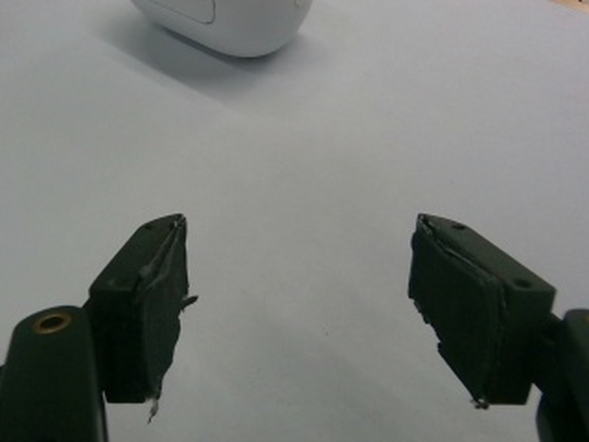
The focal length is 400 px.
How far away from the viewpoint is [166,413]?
140 millimetres

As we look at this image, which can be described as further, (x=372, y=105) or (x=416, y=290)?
(x=372, y=105)

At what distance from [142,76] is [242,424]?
0.210 metres

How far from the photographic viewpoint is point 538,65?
271mm

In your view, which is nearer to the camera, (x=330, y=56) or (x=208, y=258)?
(x=208, y=258)

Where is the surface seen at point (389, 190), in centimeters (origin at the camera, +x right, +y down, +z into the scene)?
(4.7, -1.5, 20.4)

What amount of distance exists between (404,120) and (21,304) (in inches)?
8.40

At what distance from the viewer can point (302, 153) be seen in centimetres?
21.5

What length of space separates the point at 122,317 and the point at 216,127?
0.172m

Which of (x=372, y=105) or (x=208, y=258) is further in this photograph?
(x=372, y=105)

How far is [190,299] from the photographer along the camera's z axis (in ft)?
0.539

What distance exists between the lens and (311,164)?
211 mm

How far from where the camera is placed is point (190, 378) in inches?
5.80

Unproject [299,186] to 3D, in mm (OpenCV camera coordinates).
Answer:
(2, -17, 202)

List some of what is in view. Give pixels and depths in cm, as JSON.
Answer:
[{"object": "white case", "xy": [232, 23], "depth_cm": 21.6}]

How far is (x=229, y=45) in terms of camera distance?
229mm

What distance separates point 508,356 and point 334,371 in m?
0.089

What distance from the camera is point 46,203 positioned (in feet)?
0.618
